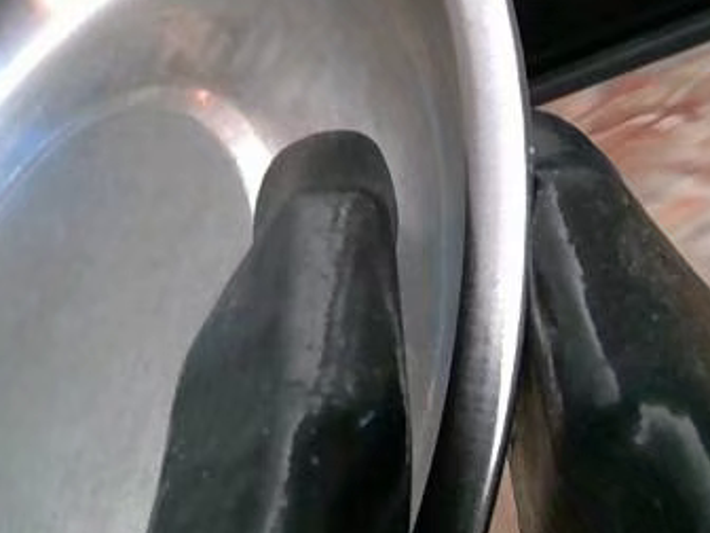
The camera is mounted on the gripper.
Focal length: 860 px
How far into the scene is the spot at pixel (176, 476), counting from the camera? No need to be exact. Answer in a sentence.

The camera is 7 cm from the spot at pixel (176, 476).

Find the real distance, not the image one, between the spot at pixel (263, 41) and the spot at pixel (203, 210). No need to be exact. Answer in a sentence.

I get 3 cm.

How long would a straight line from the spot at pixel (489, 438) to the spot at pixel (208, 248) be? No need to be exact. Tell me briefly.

roughly 8 cm

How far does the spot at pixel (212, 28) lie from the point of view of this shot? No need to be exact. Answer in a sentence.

I'd estimate 15 cm.

